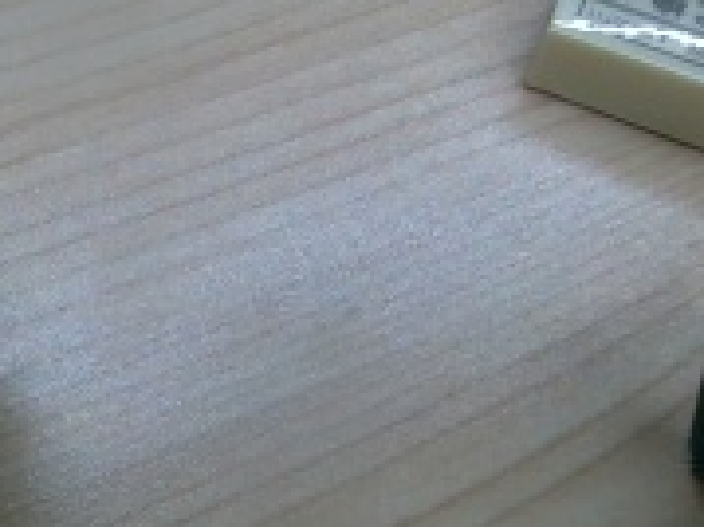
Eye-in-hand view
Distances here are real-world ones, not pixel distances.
Measured point to point, point (x=285, y=139) and point (x=253, y=84) are 11 mm apart.
The camera is separated from point (x=241, y=198) by 115 mm.
Between point (x=540, y=292) and point (x=690, y=84), the distance is 34 mm.
The distance from the camera to point (x=540, y=292) is 114 mm.
Between point (x=395, y=407) and point (x=241, y=198), the distance is 34 mm.
